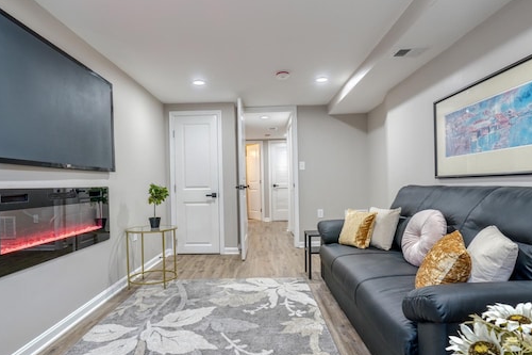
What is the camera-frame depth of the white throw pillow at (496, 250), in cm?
132.0
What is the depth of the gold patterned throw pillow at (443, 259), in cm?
140.2
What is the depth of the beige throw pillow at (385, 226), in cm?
247.7
